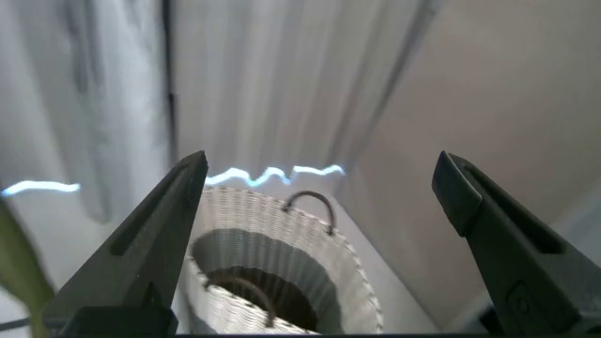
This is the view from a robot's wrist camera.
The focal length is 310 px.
The camera is separated from the surface at (494,48) by 99 centimeters.
Along the camera's viewing axis, the surface at (405,314) is 115 centimeters out.
The surface at (393,169) appears at a camera distance of 137 centimeters.
The surface at (542,202) lies at a distance from the surface at (494,48) of about 51 centimeters.
